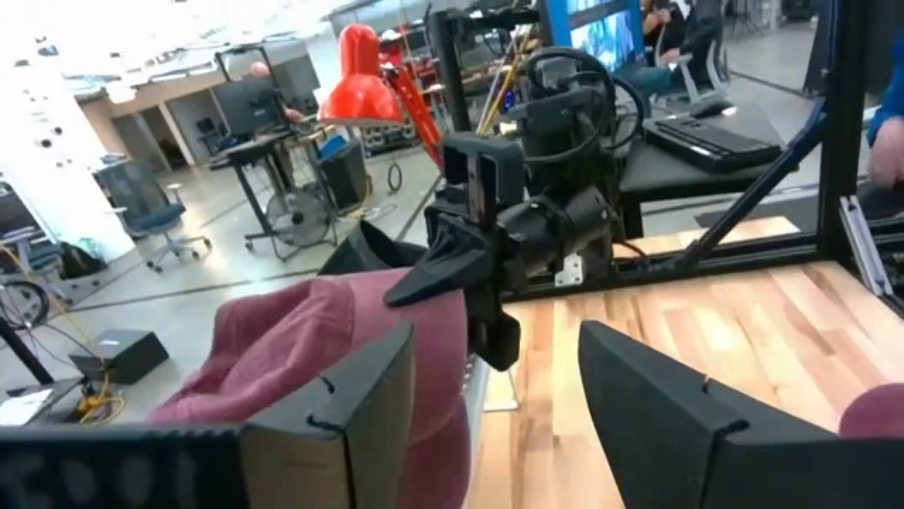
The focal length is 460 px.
- end effector to the cloth located at [287, 331] axial: 16 cm
- the cloth located at [287, 331] left-right offset: left by 12 cm
